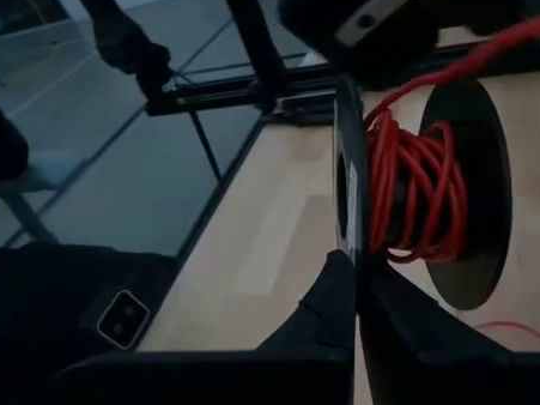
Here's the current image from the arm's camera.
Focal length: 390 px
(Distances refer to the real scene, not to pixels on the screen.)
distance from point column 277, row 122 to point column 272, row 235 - 23.5 cm
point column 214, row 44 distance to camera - 343.0 cm
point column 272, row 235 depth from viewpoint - 42.9 cm
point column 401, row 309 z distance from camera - 6.9 cm
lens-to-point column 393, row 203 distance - 11.4 cm
